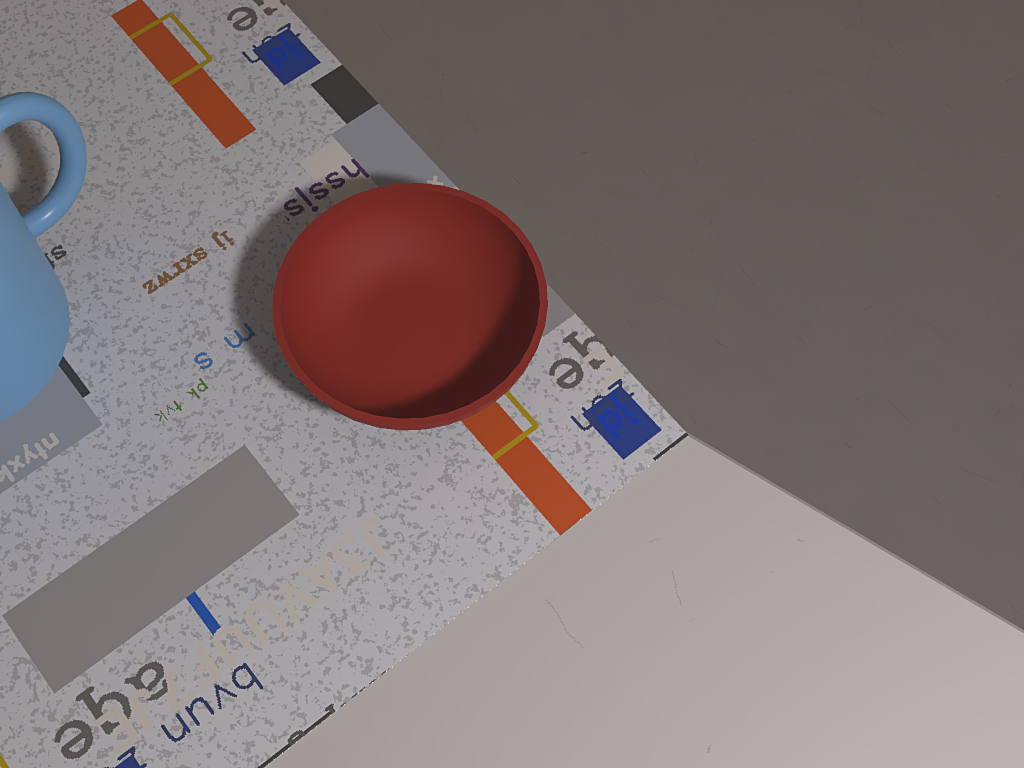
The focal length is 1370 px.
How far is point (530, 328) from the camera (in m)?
0.51
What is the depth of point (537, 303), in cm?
51.2
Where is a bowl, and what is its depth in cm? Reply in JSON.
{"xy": [410, 306], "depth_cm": 53.7}
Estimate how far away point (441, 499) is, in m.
0.51
